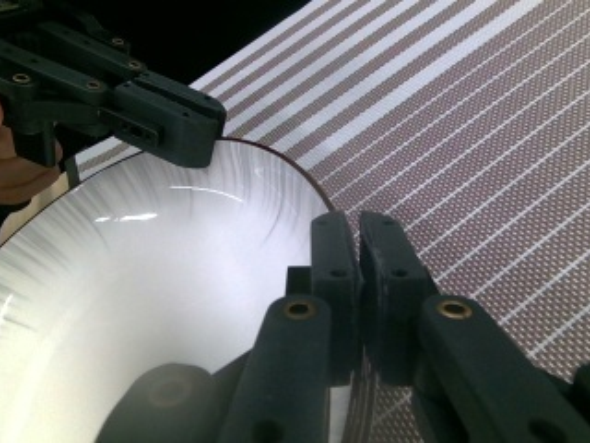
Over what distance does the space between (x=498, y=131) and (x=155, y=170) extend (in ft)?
0.53

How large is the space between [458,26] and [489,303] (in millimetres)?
171

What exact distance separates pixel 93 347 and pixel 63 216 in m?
0.07

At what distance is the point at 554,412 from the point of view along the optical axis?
0.152ft

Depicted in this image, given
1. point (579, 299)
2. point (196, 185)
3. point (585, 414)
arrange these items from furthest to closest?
point (196, 185) > point (579, 299) > point (585, 414)

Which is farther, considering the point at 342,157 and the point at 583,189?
the point at 342,157

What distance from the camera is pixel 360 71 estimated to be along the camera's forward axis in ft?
0.78

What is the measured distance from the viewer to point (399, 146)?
0.635ft

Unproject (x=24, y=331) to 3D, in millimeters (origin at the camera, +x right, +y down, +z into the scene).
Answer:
(-123, 50, 189)

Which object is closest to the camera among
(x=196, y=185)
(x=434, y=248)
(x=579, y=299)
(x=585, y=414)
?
(x=585, y=414)

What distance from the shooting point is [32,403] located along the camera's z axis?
17.8 centimetres

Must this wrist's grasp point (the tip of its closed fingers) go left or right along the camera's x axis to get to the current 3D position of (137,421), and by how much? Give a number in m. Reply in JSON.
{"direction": "left", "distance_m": 0.035}

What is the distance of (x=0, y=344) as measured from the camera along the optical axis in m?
0.18

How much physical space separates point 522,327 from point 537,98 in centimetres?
11.0

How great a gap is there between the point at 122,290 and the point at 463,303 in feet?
0.56

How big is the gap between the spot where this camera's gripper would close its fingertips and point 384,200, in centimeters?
7.4

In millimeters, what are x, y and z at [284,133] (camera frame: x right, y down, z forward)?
(-6, -51, 232)

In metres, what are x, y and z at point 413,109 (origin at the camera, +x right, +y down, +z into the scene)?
(0.062, -0.058, 0.203)

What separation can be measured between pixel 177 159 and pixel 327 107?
0.10 meters

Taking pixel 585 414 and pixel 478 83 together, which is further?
pixel 478 83

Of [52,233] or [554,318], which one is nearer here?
[554,318]

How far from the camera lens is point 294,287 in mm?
83

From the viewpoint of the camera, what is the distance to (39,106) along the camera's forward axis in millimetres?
150

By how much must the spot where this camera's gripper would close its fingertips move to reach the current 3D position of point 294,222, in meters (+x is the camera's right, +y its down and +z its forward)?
(-0.015, -0.006, 0.052)

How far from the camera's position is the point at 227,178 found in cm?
18.6

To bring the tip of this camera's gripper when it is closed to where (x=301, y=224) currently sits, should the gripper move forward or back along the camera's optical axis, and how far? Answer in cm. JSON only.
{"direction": "forward", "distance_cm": 4.9}

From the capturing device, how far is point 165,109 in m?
0.16
